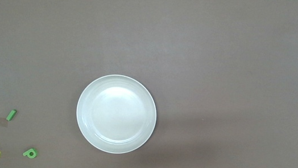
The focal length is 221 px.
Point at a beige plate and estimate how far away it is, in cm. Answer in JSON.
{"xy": [116, 114], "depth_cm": 56.8}
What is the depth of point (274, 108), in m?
0.569
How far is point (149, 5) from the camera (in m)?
0.532
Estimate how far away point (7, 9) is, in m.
0.533
